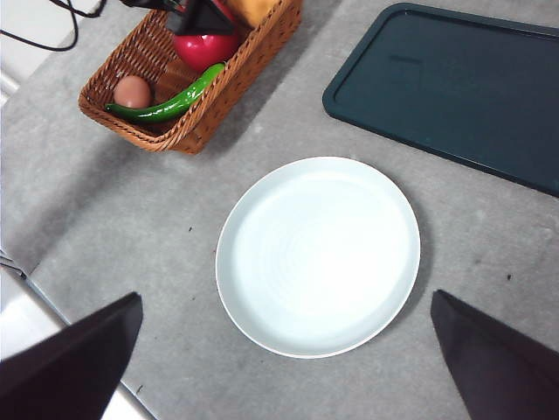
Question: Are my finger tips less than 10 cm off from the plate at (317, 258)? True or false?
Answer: False.

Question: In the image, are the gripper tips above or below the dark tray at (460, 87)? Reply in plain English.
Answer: In the image, the gripper tips are below the dark tray at (460, 87).

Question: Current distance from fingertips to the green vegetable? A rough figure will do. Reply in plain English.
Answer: 40 cm from the fingertips.

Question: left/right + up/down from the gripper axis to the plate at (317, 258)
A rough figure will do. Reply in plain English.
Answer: Move 3 cm right and 10 cm down.

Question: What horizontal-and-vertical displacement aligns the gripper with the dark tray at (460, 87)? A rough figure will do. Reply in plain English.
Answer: You'd go 17 cm right and 4 cm up.

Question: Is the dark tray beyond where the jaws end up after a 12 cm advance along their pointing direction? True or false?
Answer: True.

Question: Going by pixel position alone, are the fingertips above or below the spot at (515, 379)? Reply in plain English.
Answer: The fingertips appear above the spot at (515, 379) in the image.

